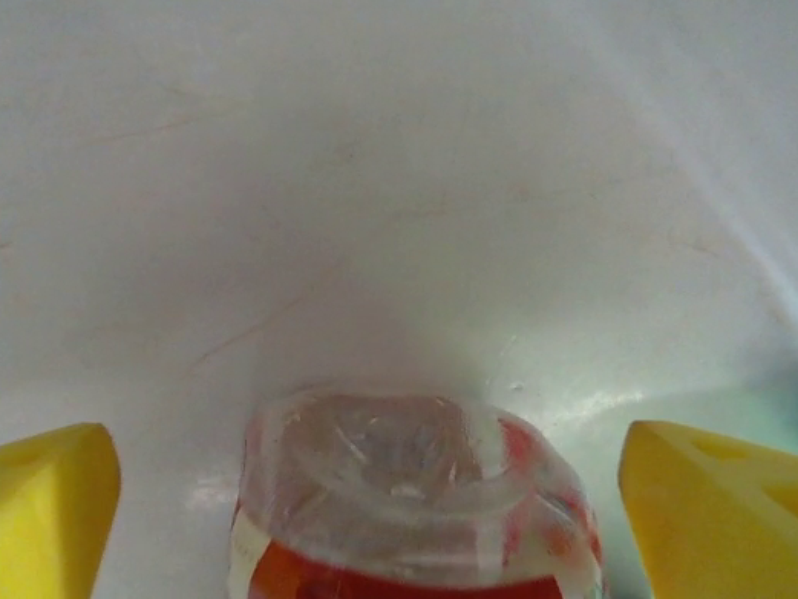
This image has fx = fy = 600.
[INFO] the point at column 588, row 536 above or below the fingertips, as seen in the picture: below
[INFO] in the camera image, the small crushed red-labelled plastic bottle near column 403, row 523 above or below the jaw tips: below
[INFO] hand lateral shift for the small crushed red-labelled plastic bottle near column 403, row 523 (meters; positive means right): +0.005
